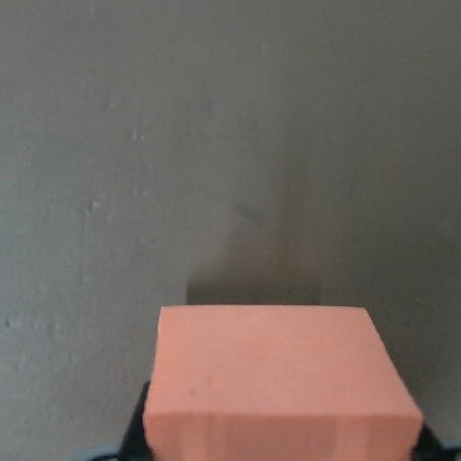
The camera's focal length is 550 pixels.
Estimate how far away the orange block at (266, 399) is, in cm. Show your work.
Physical size ≈ 5.9 cm
Edges: (148, 399), (411, 399)
Apparent size = 411 - 148 = 263 px
Depth = focal length * physical size / apparent size = 550 * 5.9 / 263 = 12.3 cm
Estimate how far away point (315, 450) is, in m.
0.119
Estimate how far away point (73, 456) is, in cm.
19.1
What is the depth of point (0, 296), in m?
0.180
